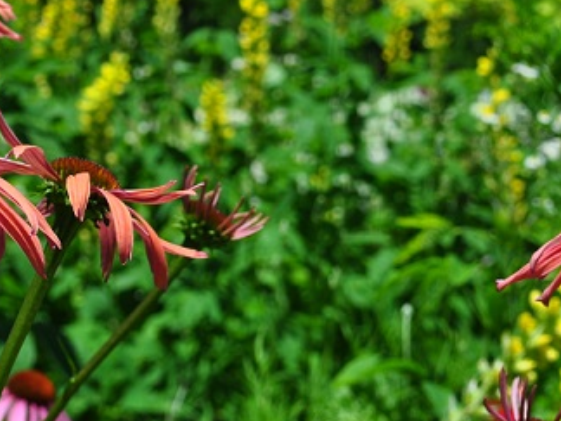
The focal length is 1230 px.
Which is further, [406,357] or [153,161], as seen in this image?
[153,161]

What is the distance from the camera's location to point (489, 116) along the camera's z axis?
11.5 feet

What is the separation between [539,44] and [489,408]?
1.92 m

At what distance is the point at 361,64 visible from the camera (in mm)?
4727

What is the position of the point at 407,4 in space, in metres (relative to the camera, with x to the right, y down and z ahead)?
(0.74, -1.20, 7.16)

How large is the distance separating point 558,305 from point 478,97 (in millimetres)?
3078

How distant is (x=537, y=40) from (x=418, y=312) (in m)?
1.14

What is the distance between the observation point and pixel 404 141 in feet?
17.6

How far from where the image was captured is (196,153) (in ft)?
14.4

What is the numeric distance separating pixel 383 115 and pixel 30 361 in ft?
10.8

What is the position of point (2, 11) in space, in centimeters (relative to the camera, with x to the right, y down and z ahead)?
(-32, -23, 141)

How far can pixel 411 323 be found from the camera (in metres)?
3.76

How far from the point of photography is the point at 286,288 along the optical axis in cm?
427

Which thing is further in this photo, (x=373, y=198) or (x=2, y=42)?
(x=373, y=198)

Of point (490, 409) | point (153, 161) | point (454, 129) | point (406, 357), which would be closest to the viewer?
point (490, 409)

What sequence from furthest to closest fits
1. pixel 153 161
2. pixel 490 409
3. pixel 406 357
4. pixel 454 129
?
pixel 454 129, pixel 153 161, pixel 406 357, pixel 490 409

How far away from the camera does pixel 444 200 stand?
180 inches

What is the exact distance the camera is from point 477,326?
169 inches

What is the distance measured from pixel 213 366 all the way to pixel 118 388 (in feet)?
1.08

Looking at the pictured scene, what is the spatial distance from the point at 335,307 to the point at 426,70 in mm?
1657

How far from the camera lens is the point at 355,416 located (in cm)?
327

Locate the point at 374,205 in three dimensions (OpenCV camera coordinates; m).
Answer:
(0.39, -0.02, 5.06)

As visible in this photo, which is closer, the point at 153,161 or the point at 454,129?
the point at 153,161
